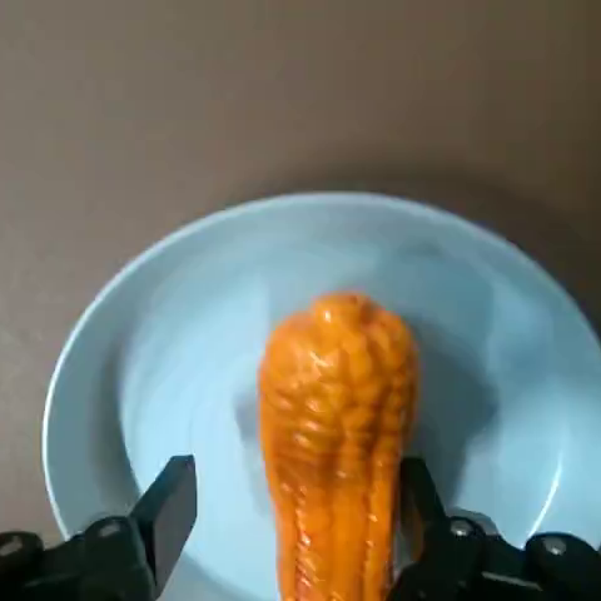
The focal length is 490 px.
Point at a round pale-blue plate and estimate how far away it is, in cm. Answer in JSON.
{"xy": [164, 377], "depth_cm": 16.5}
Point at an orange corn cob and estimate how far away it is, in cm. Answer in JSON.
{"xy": [336, 413], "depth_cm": 11.5}
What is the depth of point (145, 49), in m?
0.138
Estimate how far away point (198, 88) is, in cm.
14.1
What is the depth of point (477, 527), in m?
0.102
